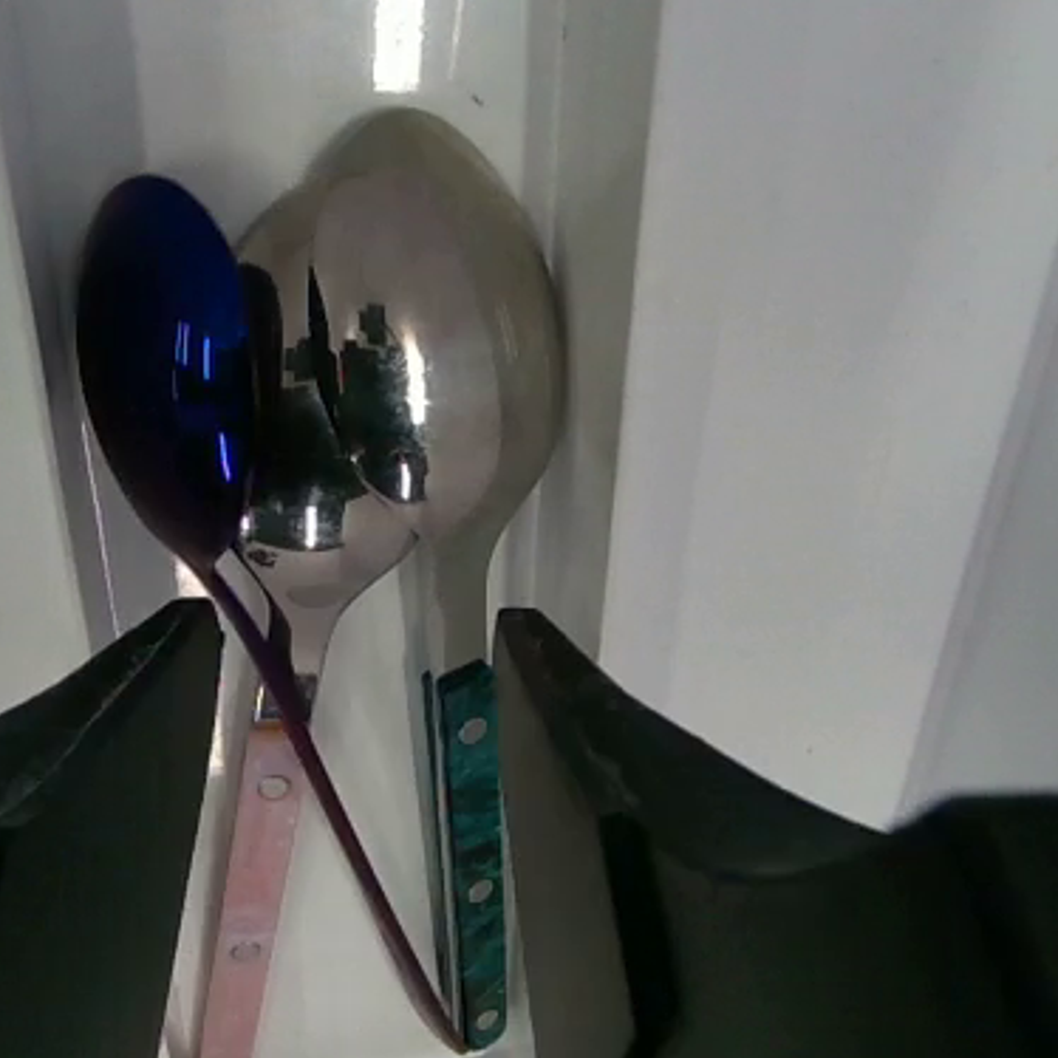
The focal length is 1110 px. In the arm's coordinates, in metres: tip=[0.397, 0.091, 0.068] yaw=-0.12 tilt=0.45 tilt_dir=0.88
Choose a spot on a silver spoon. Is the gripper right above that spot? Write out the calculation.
Silver spoon: at (428, 270)
Where the gripper would land: (319, 534)
Gap right in the image: about 0.018 m
Gap up in the image: about 0.039 m
Image right, in the arm's axes = (cos(yaw), sin(yaw)) = (cos(-0.12), sin(-0.12)) = (0.993, -0.120)
Image up, in the arm's axes = (-sin(yaw), cos(yaw)) = (0.120, 0.993)
Move = gap right * image right + gap up * image up = 0.018 * (0.993, -0.120) + 0.039 * (0.120, 0.993) = (0.023, 0.037) m
Target = tip + move = (0.397, 0.091) + (0.023, 0.037) = (0.420, 0.128) m
Length of the move = sqrt(0.023^2 + 0.037^2) = 0.044 m
Lined up (within 0.02 m)? 0.044 >= 0.02, so no
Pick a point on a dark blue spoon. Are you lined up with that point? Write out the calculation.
Dark blue spoon: at (176, 329)
Where the gripper would land: (319, 534)
Gap right in the image: about -0.019 m
Gap up in the image: about 0.037 m
Image right, in the arm's axes = (cos(yaw), sin(yaw)) = (cos(-0.12), sin(-0.12)) = (0.993, -0.120)
Image up, in the arm's axes = (-sin(yaw), cos(yaw)) = (0.120, 0.993)
Move = gap right * image right + gap up * image up = -0.019 * (0.993, -0.120) + 0.037 * (0.120, 0.993) = (-0.014, 0.039) m
Target = tip + move = (0.397, 0.091) + (-0.014, 0.039) = (0.383, 0.130) m
Length of the move = sqrt((-0.014)^2 + 0.039^2) = 0.041 m
Lined up (within 0.02 m)? 0.041 >= 0.02, so no
